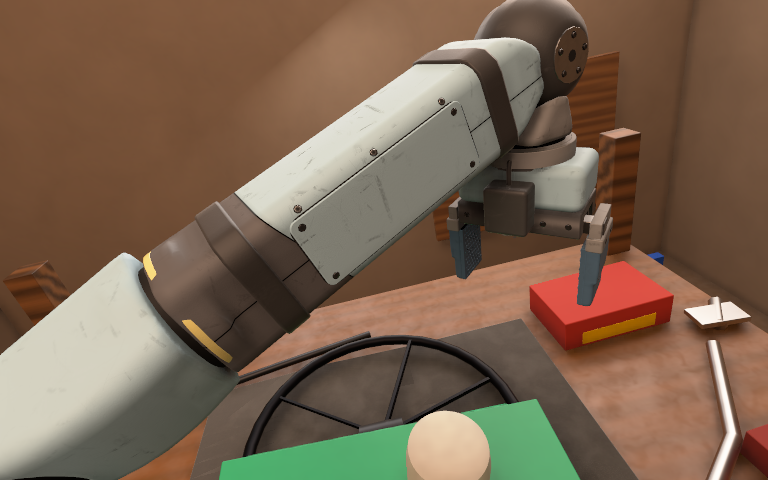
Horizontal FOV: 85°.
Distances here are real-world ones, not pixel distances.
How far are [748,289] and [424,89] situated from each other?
2.363 m

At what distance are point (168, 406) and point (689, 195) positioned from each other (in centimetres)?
254.4

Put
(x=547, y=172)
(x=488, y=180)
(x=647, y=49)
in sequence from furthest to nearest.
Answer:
(x=647, y=49)
(x=488, y=180)
(x=547, y=172)

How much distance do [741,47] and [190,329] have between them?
228.1cm

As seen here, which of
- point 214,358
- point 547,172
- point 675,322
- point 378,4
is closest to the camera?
point 214,358

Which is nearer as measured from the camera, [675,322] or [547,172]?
[547,172]

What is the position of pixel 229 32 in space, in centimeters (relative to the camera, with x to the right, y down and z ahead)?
(-60.3, -81.0, 162.8)

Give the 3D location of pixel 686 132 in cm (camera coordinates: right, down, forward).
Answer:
(147.8, -52.5, 203.7)

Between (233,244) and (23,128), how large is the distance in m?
2.060

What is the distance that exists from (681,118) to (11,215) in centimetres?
311.9

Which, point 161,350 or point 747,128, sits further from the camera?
point 747,128

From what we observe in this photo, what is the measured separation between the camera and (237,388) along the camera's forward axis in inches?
33.71

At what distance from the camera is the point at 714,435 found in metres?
0.607

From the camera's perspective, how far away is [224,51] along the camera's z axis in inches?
65.10

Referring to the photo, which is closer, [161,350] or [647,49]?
[161,350]

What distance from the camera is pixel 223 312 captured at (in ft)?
0.648

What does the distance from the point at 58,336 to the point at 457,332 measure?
793 mm

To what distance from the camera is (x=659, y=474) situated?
57.4 centimetres

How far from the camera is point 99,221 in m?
1.868

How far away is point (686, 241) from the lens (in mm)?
2200

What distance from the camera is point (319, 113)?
180.8 cm

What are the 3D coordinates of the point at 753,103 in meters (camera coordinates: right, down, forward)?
(1.491, -0.551, 1.682)

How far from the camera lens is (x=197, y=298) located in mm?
190
